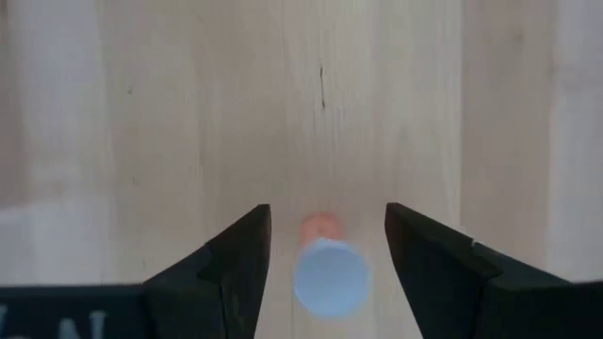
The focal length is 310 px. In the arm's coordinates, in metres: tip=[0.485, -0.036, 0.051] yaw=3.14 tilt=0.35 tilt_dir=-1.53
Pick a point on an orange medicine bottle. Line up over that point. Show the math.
Orange medicine bottle: pixel (327, 274)
Spot straight below the gripper: (324, 199)
Gap right in the image: about -0.002 m
Gap up in the image: about -0.019 m
Image right, in the arm's axes = (cos(yaw), sin(yaw)) = (cos(3.14), sin(3.14)) = (-1.000, 0.002)
Image up, in the arm's axes = (-sin(yaw), cos(yaw)) = (-0.002, -1.000)
Move = gap right * image right + gap up * image up = -0.002 * (-1.000, 0.002) + (-0.019) * (-0.002, -1.000) = (0.002, 0.019) m
New position = tip + move = (0.485, -0.036) + (0.002, 0.019) = (0.487, -0.017) m
Length of the move = sqrt(0.002^2 + 0.019^2) = 0.019 m
Already lined up (within 0.02 m)? 0.019 < 0.02, so yes
